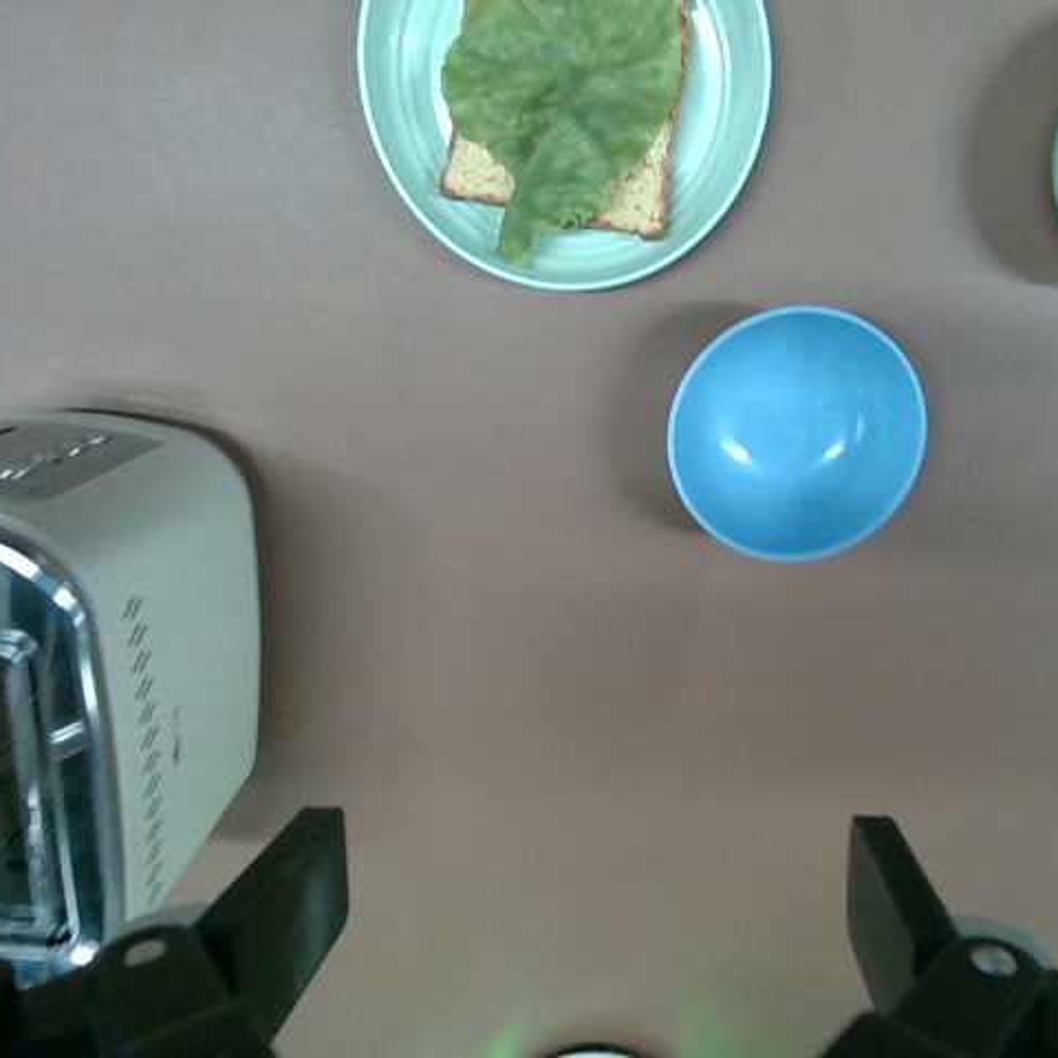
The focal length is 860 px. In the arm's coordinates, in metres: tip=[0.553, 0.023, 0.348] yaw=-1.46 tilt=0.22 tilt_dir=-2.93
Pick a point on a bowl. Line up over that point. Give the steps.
Bowl: pixel (794, 435)
Where the gripper would land: (619, 459)
Offset right in the picture ≈ 0.099 m
Offset up in the picture ≈ 0.015 m
Picture right, in the arm's axes = (cos(yaw), sin(yaw)) = (cos(-1.46), sin(-1.46)) = (0.111, -0.994)
Picture up, in the arm's axes = (-sin(yaw), cos(yaw)) = (0.994, 0.111)
Move = offset right × picture right + offset up × picture up = 0.099 × (0.111, -0.994) + 0.015 × (0.994, 0.111) = (0.026, -0.097) m
New position = tip + move = (0.553, 0.023) + (0.026, -0.097) = (0.579, -0.074) m
Distance to move = √(0.026² + (-0.097)²) = 0.100 m
Lined up before moving (within 0.02 m)? 0.100 ≥ 0.02, so no
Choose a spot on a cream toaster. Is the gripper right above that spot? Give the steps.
Cream toaster: pixel (100, 578)
Where the gripper would land: (619, 459)
Offset right in the picture ≈ -0.213 m
Offset up in the picture ≈ -0.008 m
Picture right, in the arm's axes = (cos(yaw), sin(yaw)) = (cos(-1.46), sin(-1.46)) = (0.111, -0.994)
Picture up, in the arm's axes = (-sin(yaw), cos(yaw)) = (0.994, 0.111)
Move = offset right × picture right + offset up × picture up = -0.213 × (0.111, -0.994) + (-0.008) × (0.994, 0.111) = (-0.032, 0.211) m
New position = tip + move = (0.553, 0.023) + (-0.032, 0.211) = (0.521, 0.234) m
Distance to move = √((-0.032)² + 0.211²) = 0.213 m
Lined up (within 0.02 m)? 0.213 ≥ 0.02, so no
